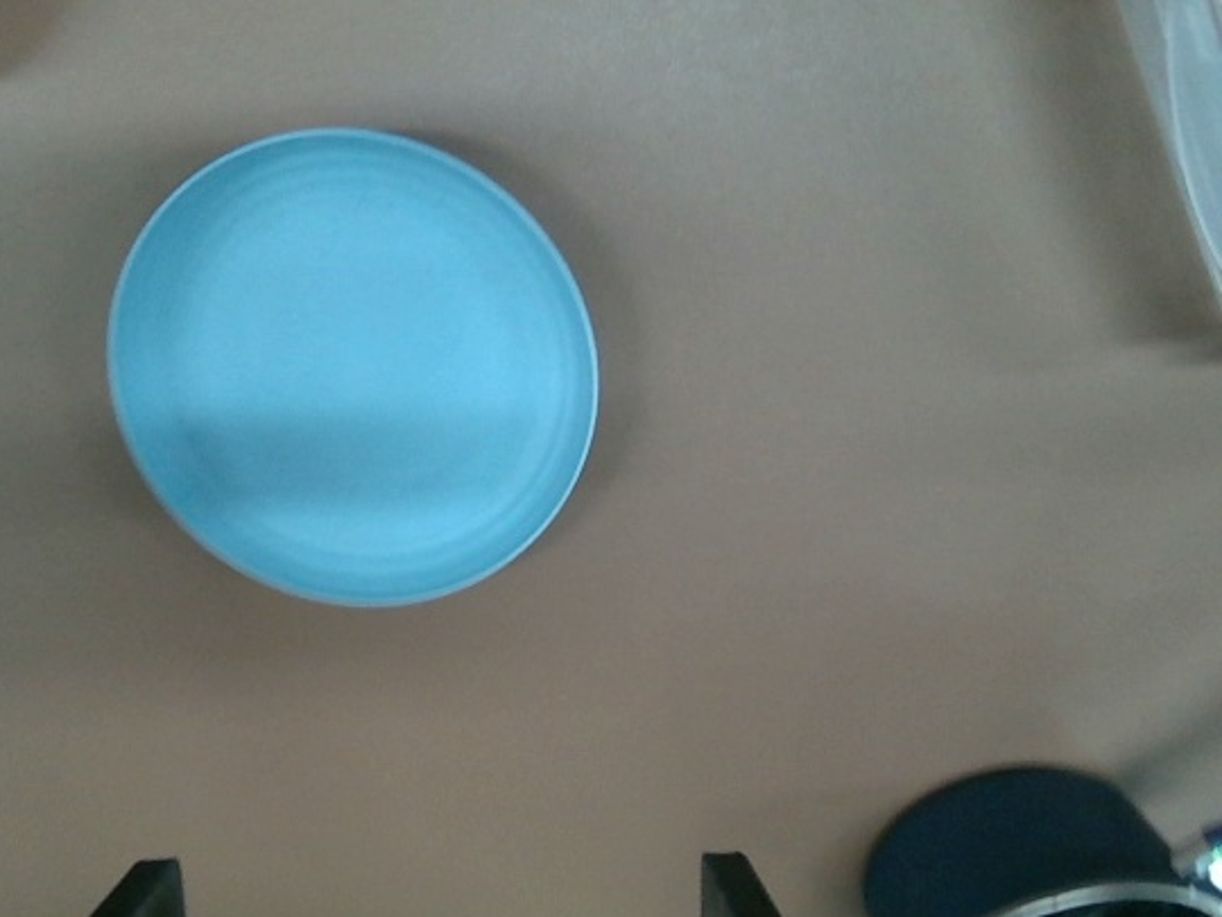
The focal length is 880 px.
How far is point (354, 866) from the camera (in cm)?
51.2
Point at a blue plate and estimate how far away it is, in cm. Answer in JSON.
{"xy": [354, 363], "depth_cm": 37.8}
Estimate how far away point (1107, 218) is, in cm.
34.4
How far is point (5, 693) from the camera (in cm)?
46.1
